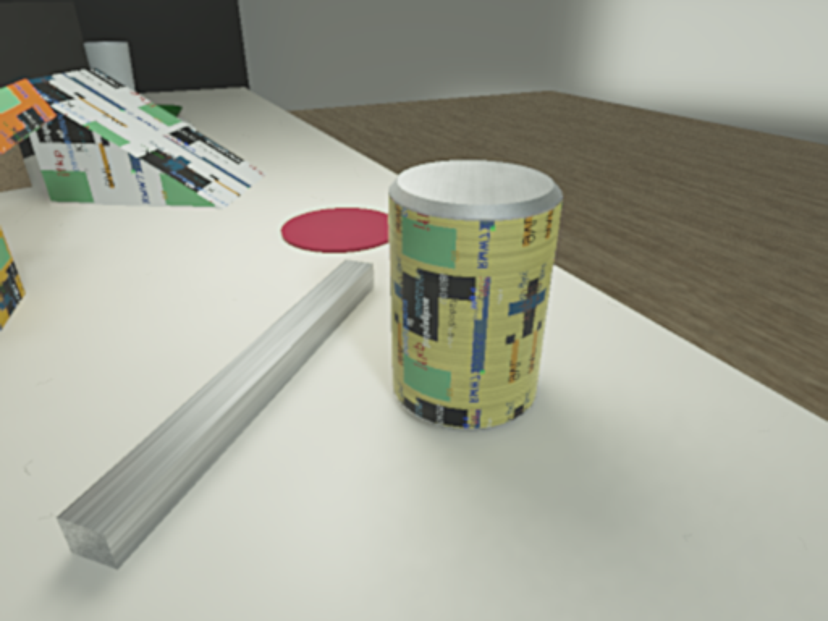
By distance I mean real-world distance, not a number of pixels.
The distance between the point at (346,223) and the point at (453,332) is 286 millimeters.
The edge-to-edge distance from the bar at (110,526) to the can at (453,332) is 52 millimeters.
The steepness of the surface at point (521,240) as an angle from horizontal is 90°.
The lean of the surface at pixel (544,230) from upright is 1°.
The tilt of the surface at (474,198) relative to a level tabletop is 1°.
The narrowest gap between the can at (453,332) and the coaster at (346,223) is 157 millimeters.
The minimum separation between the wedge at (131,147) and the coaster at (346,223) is 81 millimeters.
